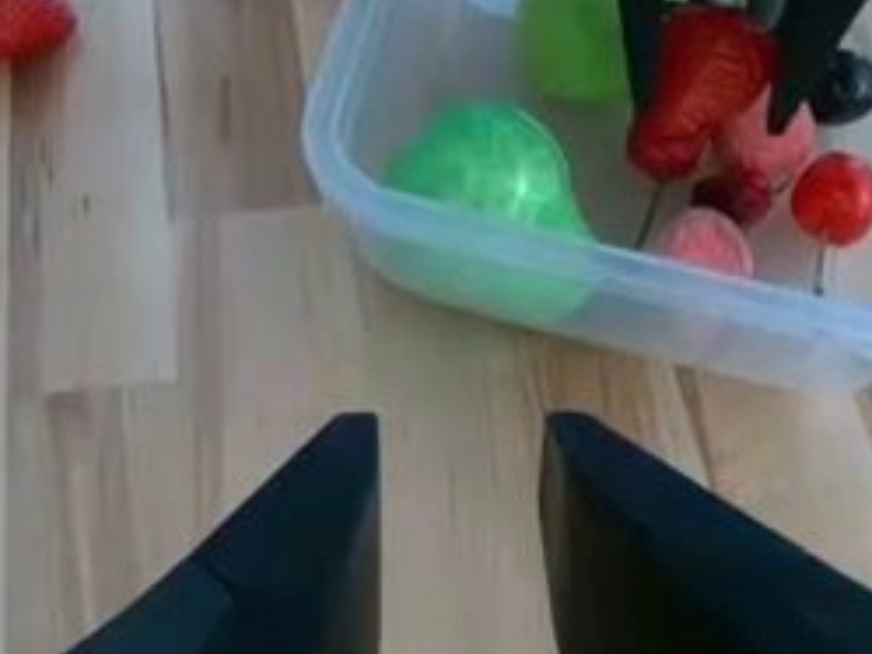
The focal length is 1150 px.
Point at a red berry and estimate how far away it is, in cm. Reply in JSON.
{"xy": [842, 190], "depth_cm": 31.0}
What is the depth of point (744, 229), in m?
0.320
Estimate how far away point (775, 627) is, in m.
0.066
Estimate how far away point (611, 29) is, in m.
0.318
